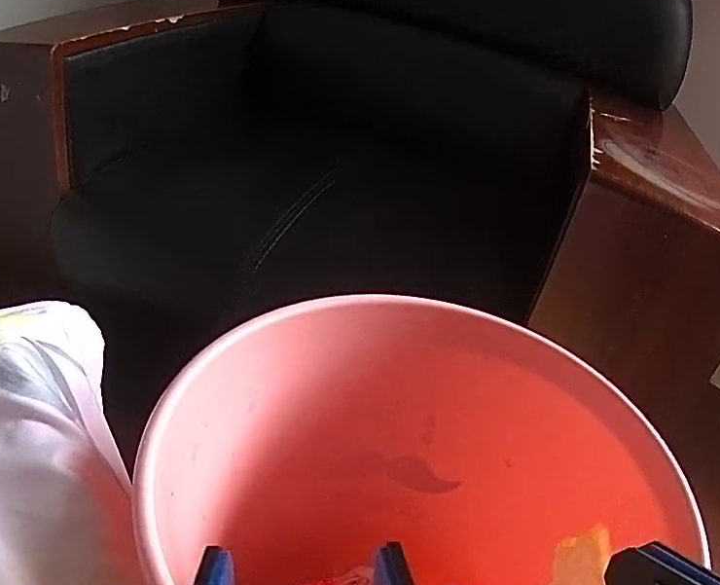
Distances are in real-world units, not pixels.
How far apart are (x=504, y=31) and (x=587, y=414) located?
78.3cm

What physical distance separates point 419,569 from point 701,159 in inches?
23.05

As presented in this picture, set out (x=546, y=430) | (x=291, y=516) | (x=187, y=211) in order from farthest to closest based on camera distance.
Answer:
(x=187, y=211) > (x=291, y=516) > (x=546, y=430)

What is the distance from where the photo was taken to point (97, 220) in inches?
25.30

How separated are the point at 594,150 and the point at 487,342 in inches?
11.31

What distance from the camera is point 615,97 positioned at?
819 mm

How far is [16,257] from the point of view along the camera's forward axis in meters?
0.739

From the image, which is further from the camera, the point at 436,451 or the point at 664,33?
the point at 664,33

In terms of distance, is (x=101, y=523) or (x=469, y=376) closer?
(x=101, y=523)

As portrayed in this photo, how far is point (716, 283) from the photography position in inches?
17.08

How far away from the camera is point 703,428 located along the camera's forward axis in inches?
43.27

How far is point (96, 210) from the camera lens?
0.650 m

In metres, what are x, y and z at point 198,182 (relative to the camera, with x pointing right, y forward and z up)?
(-0.195, 0.716, 0.140)

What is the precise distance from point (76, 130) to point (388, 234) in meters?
0.390

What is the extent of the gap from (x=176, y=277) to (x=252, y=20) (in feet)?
1.812

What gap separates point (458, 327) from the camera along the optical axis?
11.66 inches

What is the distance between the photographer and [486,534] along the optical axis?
331mm

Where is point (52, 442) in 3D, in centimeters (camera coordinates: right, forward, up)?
(-12.5, 21.6, -5.7)

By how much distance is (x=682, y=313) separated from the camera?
0.457 m

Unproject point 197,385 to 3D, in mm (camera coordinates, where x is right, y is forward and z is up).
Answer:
(-63, 223, -35)

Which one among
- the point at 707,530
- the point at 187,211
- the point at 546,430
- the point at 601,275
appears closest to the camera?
the point at 546,430

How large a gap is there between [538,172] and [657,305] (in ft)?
1.459
